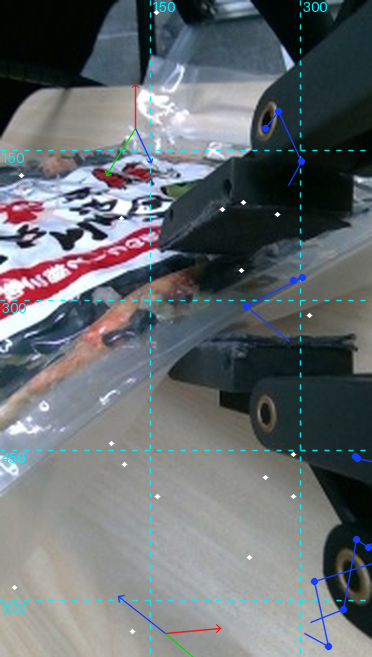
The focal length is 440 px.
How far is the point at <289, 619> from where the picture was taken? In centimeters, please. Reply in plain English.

13.7 cm.

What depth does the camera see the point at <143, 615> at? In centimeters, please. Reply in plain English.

About 16.0 cm from the camera.

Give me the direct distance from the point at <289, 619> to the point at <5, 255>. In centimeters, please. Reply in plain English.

It comes to 14.4 cm.

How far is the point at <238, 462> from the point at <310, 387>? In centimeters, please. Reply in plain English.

Close to 11.0 cm.

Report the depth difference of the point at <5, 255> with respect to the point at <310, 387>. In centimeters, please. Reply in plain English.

About 7.4 cm further away.

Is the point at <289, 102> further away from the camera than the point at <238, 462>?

No.

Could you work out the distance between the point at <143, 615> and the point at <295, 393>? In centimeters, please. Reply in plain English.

Somewhere around 14.0 cm.

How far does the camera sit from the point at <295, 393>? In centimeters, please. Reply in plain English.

6.4 cm or so.

